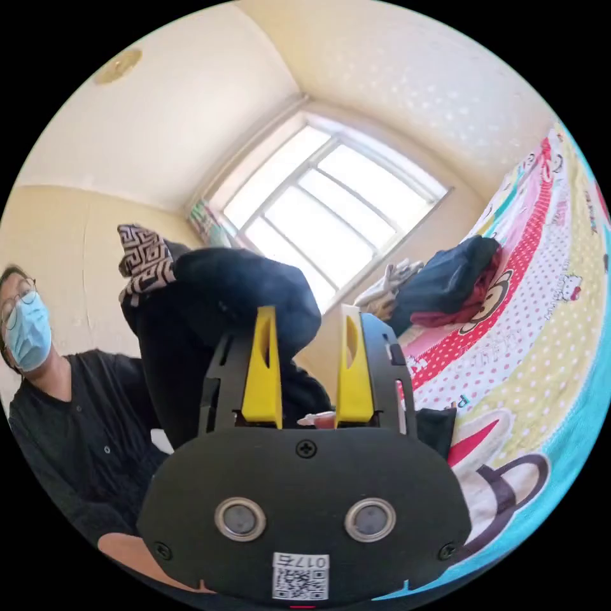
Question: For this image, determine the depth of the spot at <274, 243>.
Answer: approx. 176.5 cm

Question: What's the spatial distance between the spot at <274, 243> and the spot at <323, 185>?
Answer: approx. 79.7 cm

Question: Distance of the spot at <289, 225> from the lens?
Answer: approx. 171.0 cm

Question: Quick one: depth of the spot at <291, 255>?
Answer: approx. 171.4 cm

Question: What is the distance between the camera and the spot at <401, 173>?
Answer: approx. 127.6 cm

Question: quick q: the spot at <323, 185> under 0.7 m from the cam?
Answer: no

